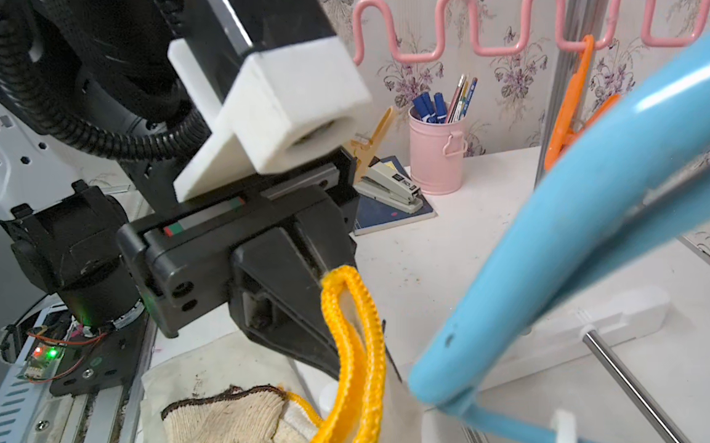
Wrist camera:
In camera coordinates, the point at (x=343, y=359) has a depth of 13.5 centimeters.
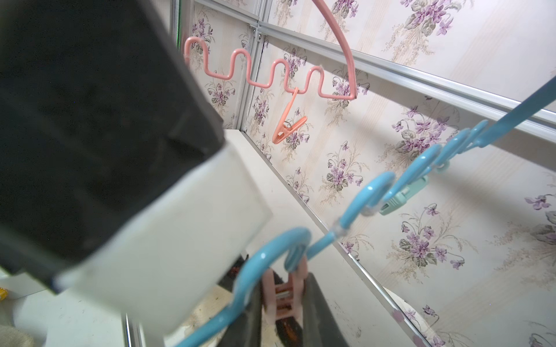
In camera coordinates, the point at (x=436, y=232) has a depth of 40.6 centimeters.
